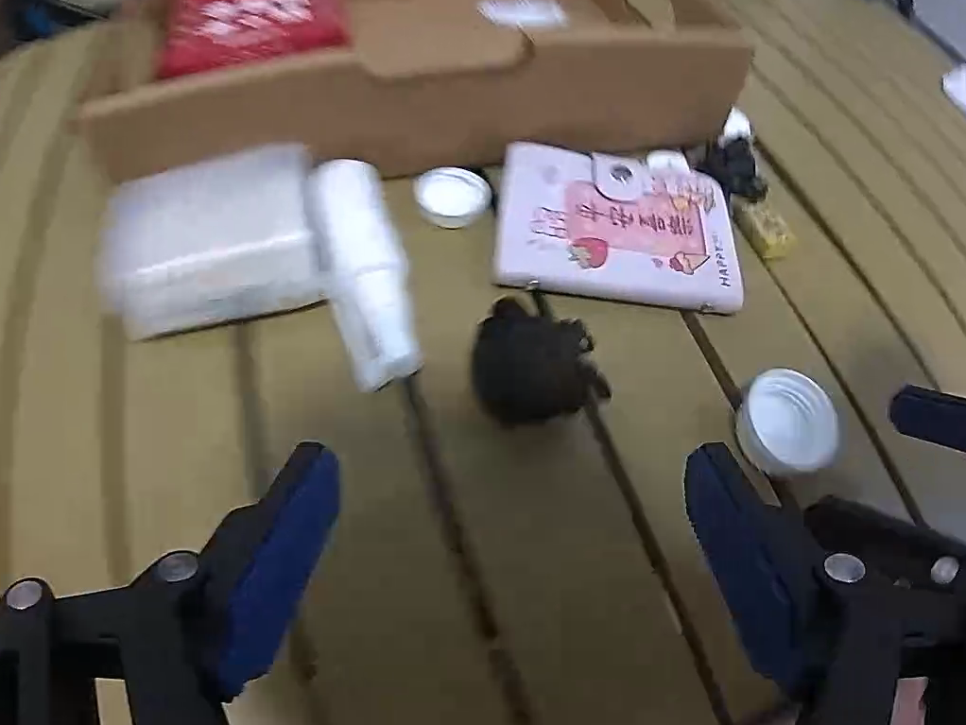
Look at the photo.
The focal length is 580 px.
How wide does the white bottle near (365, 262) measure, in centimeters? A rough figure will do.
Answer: 3 centimeters
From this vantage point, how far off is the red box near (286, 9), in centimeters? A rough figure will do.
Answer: 29 centimeters
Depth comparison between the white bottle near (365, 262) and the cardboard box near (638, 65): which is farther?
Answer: The cardboard box
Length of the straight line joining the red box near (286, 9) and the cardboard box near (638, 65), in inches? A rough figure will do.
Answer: 8 inches
